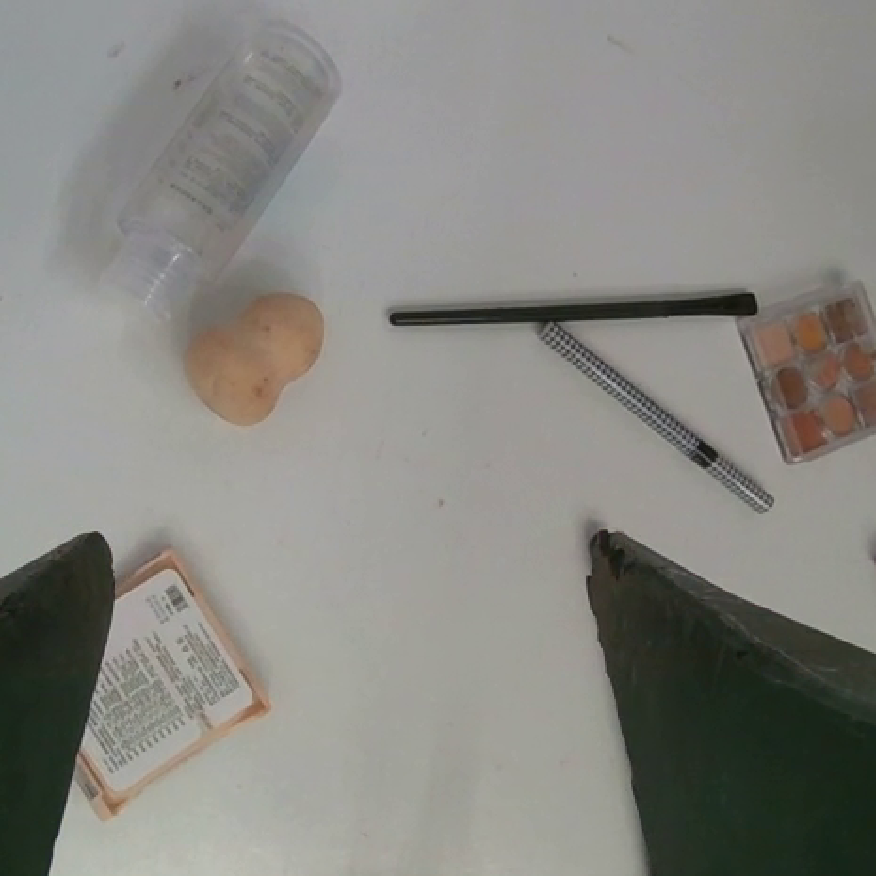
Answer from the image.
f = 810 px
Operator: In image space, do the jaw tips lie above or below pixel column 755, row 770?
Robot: above
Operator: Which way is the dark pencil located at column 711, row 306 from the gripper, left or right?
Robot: right
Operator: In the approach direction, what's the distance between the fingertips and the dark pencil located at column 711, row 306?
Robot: 200 mm
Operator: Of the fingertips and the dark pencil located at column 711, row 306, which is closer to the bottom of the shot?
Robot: the fingertips
